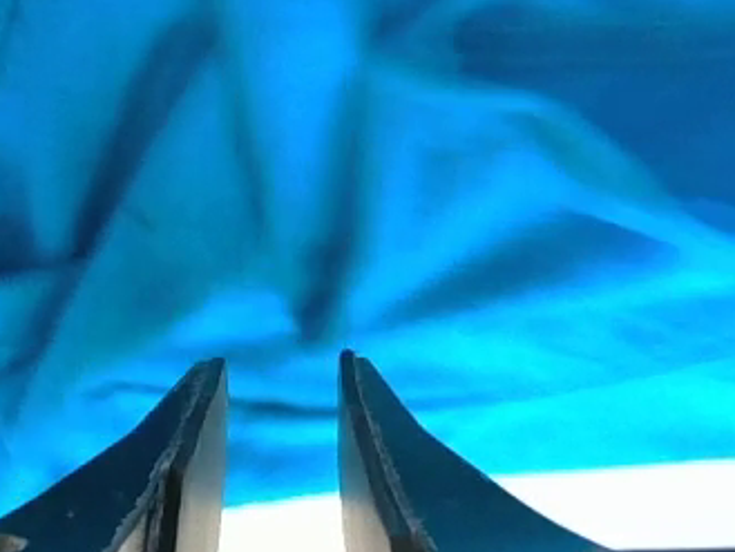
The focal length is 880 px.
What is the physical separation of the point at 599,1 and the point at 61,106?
0.271 ft

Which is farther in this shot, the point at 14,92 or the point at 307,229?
the point at 307,229

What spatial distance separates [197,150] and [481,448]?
119 millimetres

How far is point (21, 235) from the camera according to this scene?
13.1 cm

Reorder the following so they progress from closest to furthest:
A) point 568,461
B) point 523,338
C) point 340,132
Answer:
point 340,132
point 523,338
point 568,461

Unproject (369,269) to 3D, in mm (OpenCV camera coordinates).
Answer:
(0, -1, 156)

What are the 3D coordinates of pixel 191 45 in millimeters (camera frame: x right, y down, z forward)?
(-25, -32, 121)

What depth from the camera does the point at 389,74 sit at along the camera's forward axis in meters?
0.132

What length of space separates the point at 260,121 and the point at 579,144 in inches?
2.19

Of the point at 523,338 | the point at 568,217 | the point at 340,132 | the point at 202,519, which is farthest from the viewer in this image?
the point at 523,338

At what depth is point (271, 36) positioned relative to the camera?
121mm

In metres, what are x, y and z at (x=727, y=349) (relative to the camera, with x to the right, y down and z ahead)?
(0.081, 0.017, 0.207)

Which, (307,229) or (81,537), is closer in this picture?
(81,537)

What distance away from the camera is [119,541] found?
7.3cm

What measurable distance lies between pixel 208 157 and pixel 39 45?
0.101 ft

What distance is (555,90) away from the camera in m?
0.146

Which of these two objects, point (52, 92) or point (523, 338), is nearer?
point (52, 92)

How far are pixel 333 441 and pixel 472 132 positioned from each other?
81mm

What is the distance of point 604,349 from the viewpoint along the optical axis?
19.6 cm

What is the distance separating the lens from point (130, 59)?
4.68 inches

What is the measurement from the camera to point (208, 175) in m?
0.135

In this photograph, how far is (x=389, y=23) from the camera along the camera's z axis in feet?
0.420

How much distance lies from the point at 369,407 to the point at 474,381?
0.075m
